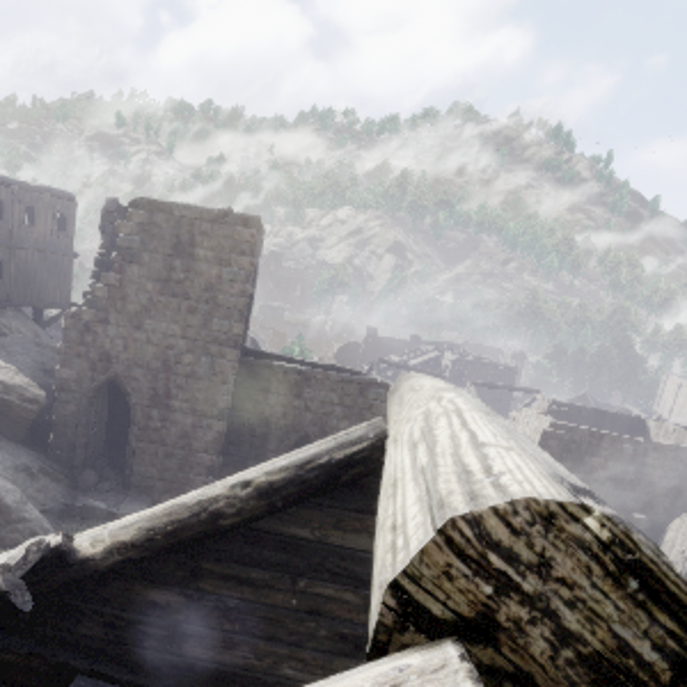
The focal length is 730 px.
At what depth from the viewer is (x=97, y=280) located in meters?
27.5

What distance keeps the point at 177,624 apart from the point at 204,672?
48 centimetres

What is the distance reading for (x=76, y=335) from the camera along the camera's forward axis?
24.2m

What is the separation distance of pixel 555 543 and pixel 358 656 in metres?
5.15

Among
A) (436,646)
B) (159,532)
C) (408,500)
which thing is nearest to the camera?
(436,646)

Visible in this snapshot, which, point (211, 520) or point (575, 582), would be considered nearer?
point (575, 582)

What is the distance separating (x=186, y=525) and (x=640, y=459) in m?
33.1

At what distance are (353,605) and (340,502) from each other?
85 centimetres

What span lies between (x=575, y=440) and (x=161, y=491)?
19.1m

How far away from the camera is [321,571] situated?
18.4 ft

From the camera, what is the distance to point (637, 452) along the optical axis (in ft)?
115

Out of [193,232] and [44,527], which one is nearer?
[44,527]

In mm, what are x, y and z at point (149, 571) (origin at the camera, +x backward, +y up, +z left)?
(-5584, -1842, 1561)

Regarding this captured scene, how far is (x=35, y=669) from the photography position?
545 centimetres

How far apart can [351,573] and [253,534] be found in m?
0.84

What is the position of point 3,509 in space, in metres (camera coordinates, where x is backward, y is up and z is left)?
(-18.53, -4.46, 9.29)

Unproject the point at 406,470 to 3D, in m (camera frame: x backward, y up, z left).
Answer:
(-1.66, -0.29, -0.14)

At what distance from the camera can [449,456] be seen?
144cm

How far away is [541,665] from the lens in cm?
101

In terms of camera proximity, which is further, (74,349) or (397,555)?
(74,349)

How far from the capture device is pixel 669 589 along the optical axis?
3.26ft

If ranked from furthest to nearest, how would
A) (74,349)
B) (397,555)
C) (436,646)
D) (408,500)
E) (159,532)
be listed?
1. (74,349)
2. (159,532)
3. (408,500)
4. (397,555)
5. (436,646)

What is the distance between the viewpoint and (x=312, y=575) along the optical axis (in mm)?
5621
